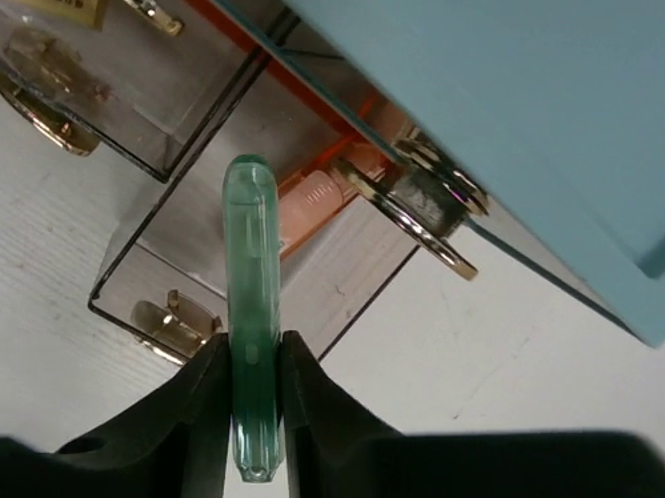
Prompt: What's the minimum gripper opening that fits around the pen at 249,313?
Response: 13 mm

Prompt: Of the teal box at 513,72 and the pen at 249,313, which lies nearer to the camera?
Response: The teal box

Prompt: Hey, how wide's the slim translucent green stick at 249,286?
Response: 13 mm

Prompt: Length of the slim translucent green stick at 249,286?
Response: 83 mm

